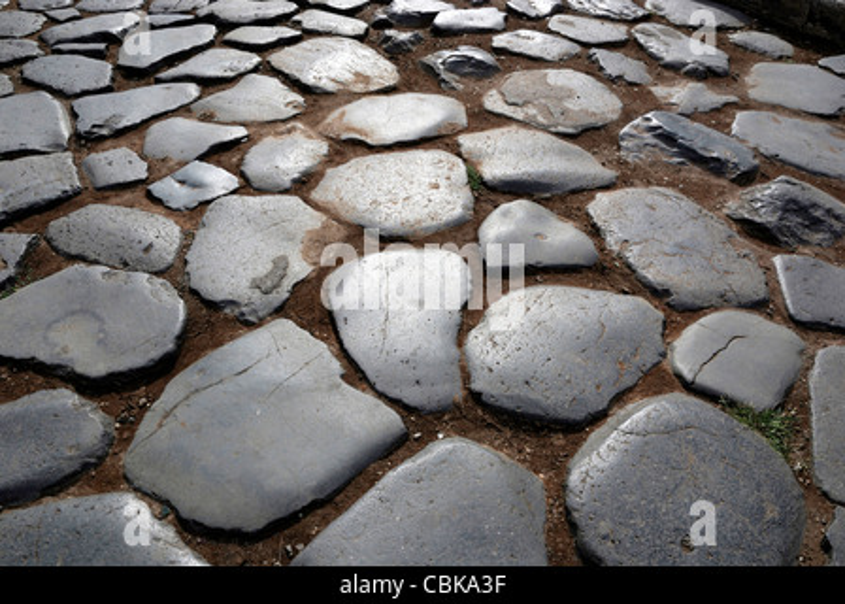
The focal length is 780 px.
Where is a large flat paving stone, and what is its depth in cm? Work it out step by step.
Location: (257, 431)
Edge pixels: (125, 469), (376, 399)
Size in the image = sqrt((376 - 125)^2 + (469 - 399)^2) = 261 px
True size: about 56.0 cm
Depth = focal length * true size / size in the image = 780 * 56.0 / 261 = 167.4 cm
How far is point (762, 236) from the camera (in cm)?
229.2
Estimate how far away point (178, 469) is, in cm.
160.8
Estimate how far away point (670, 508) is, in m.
1.555
